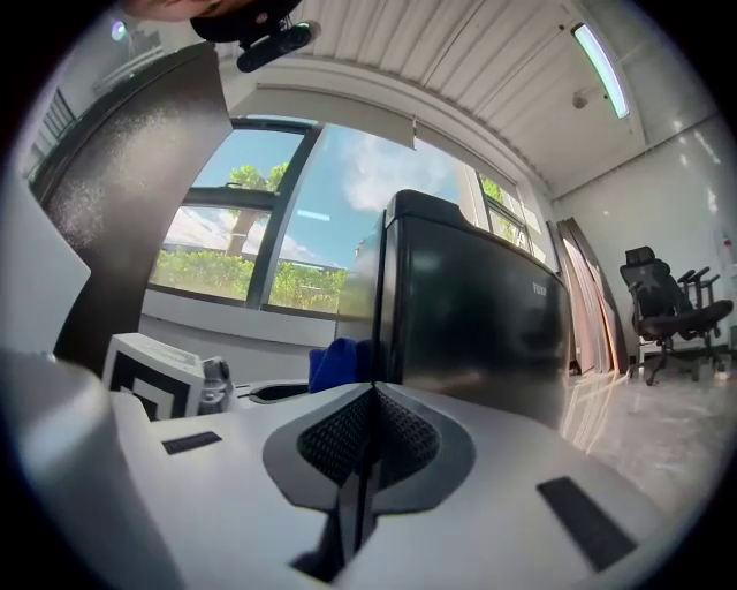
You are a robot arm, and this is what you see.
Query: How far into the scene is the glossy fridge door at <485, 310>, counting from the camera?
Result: 14.6 centimeters.
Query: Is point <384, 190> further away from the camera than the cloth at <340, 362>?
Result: Yes.
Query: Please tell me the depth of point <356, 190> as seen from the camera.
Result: 110.1 centimeters.
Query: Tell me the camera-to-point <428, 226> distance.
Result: 14.2 centimeters.
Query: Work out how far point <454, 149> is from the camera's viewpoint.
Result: 149.4 centimeters.
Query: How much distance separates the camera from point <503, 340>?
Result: 15.0 centimeters.
